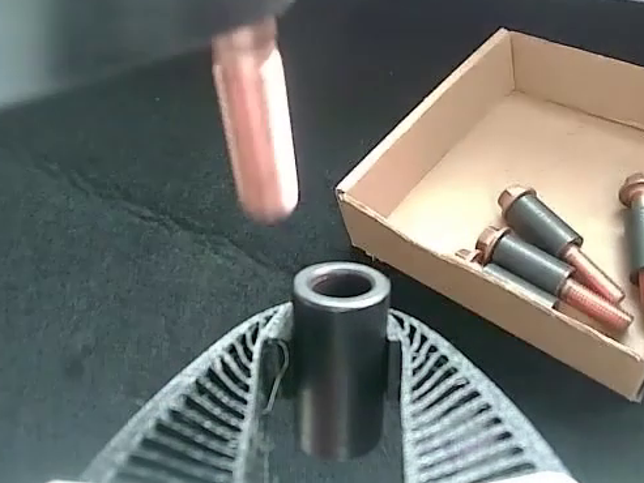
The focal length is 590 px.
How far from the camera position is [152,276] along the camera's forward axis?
332 millimetres

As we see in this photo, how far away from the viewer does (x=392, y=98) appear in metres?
0.385

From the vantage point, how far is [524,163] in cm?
32.4

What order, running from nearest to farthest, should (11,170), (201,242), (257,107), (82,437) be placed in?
(257,107)
(82,437)
(201,242)
(11,170)

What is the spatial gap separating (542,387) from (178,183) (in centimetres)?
24.5

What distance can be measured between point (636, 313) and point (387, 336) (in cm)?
17.7

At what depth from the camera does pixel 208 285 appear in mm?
319

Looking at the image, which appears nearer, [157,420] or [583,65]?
[157,420]

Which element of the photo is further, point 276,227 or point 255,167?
point 276,227

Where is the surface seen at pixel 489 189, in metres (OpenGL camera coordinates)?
(0.091, 0.028, -0.318)

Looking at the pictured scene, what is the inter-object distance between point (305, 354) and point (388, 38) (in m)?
0.355

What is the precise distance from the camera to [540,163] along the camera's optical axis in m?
0.322

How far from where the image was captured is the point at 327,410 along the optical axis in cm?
12.4

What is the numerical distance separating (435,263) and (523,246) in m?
0.041

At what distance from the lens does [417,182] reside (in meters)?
0.330

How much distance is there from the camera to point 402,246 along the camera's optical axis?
0.276 m

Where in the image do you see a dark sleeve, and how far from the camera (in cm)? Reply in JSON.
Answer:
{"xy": [341, 364], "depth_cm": 11.9}

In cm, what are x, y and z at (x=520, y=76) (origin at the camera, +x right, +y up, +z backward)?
(12.0, 10.0, -35.1)
